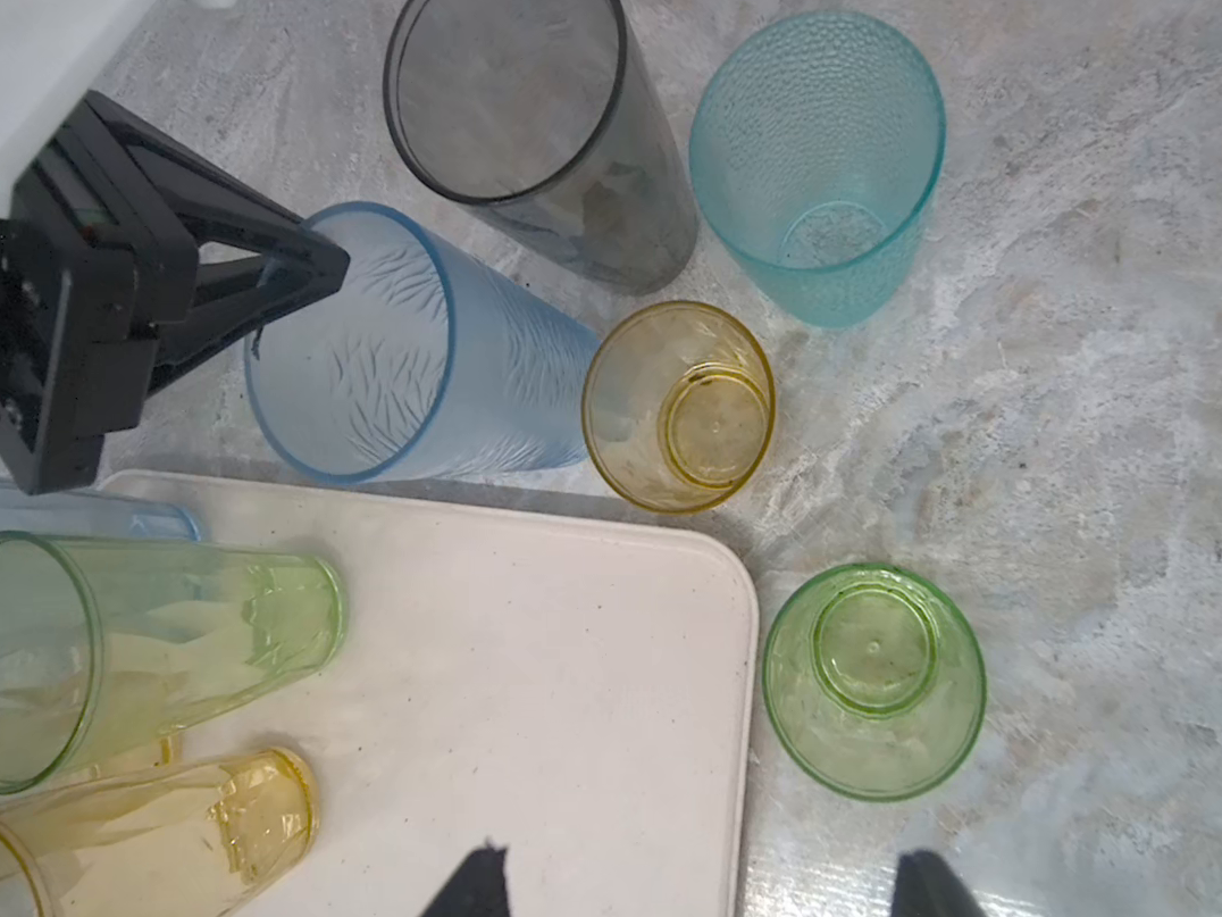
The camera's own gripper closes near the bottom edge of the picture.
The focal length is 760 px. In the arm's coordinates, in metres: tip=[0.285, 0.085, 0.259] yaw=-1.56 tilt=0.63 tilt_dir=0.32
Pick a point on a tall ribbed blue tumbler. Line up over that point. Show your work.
Tall ribbed blue tumbler: at (476, 380)
Where the gripper would land: (841, 660)
Error right in the image ≈ -0.107 m
Error up in the image ≈ 0.093 m
Image right, in the arm's axes = (cos(yaw), sin(yaw)) = (cos(-1.56), sin(-1.56)) = (0.011, -1.000)
Image up, in the arm's axes = (-sin(yaw), cos(yaw)) = (1.000, 0.011)
Move = error right · image right + error up · image up = -0.107 · (0.011, -1.000) + 0.093 · (1.000, 0.011) = (0.092, 0.108) m
Target = tip + move = (0.285, 0.085) + (0.092, 0.108) = (0.377, 0.193) m
Length of the move = √(0.092² + 0.108²) = 0.142 m
Lined up before moving (within 0.02 m)? 0.142 ≥ 0.02, so no
